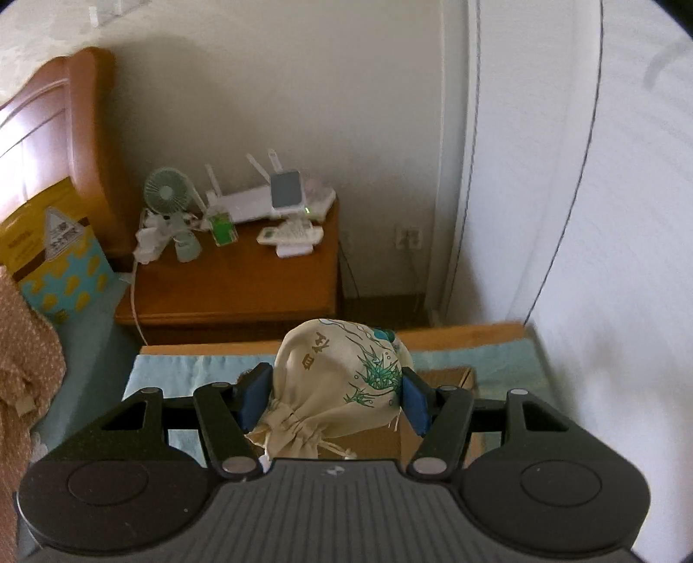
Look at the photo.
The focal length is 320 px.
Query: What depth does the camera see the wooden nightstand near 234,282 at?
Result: 0.609 m from the camera.
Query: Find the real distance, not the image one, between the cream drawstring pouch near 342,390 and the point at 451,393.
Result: I get 0.049 m.
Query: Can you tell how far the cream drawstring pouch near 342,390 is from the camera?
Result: I'd estimate 0.129 m.
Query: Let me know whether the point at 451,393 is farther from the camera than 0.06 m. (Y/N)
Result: Y
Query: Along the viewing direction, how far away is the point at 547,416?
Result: It's 0.071 m away.
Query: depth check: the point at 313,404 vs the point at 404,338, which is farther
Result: Looks like the point at 404,338.
